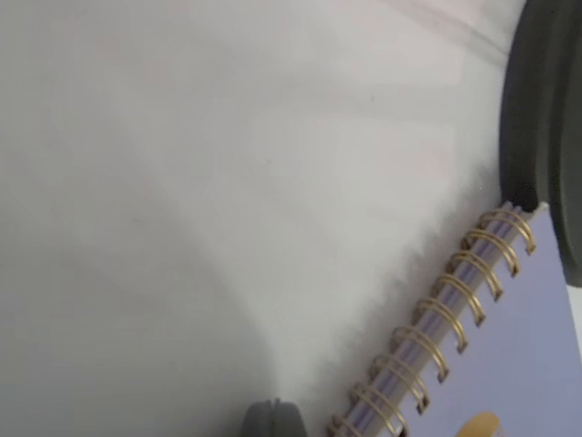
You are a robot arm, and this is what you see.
the lilac calendar seen at 489,412 depth: 13.3 cm.
far object the spot at 202,380 vs the spot at 524,356: The spot at 524,356.
the spot at 5,397 distance from lens: 6.7 cm.
depth reading for the spot at 285,24: 8.3 cm.
farther target (the spot at 64,25, the spot at 483,83): The spot at 483,83.
